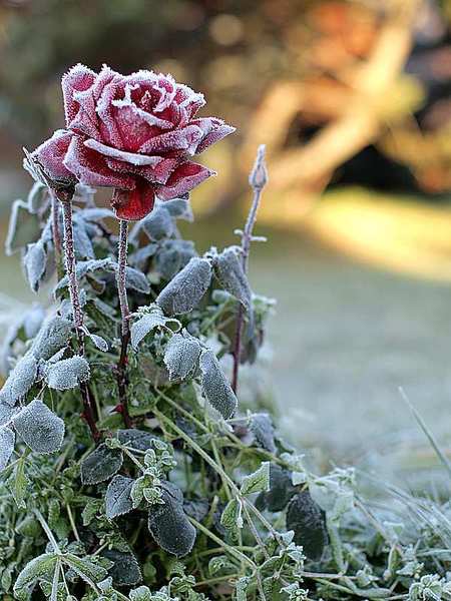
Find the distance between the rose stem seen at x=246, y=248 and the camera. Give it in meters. The camera is 0.774 m from the rose stem seen at x=246, y=248.
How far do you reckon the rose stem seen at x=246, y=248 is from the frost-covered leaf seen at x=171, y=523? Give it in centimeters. They're about 18.1 cm apart.
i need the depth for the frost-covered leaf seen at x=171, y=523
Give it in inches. 26.4 in, roughly.
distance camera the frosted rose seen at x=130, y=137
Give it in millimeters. Estimated at 597 mm.
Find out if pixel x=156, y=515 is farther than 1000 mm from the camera nope
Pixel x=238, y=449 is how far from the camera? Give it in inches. I'd say 31.0 in.
